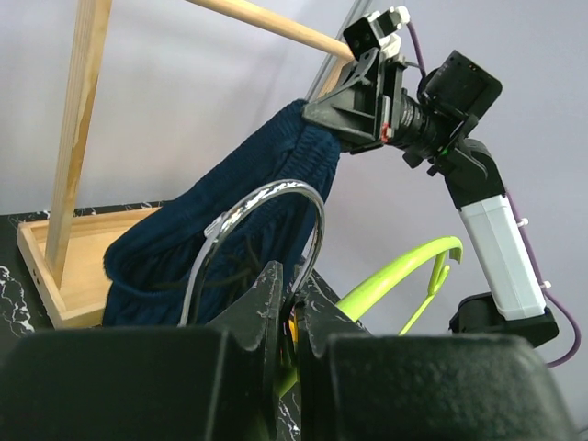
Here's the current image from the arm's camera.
Taking the point at <491, 171> as the reference, how far behind it is the point at <559, 72> in depth? No need to be exact. -> Roughly 287 millimetres
